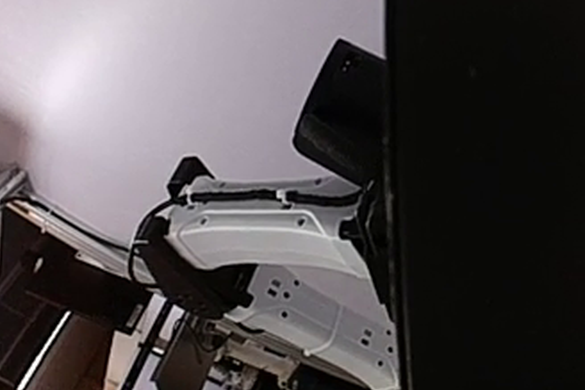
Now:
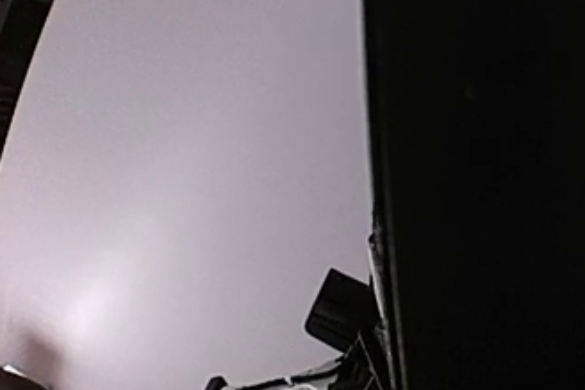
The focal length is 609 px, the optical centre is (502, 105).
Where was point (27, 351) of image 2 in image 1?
out of view
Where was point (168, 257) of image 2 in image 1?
[154, 0]
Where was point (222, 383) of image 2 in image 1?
[197, 169]
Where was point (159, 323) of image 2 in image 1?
[141, 86]
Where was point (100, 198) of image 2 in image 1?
out of view
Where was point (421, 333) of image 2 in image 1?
on the gripper
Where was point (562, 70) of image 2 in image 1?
moved
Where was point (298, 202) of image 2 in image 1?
out of view
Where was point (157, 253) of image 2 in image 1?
out of view
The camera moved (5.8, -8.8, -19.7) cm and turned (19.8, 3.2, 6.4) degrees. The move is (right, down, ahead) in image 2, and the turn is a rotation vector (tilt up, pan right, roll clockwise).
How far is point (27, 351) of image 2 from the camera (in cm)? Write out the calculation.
Same point in image 1: out of view, so can't triangulate
Depth by eye ~ 77.2 cm
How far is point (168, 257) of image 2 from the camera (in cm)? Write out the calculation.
Same point in image 1: (154, 0)
Lens distortion: too large to triangulate
Depth by eye ~ 80.3 cm
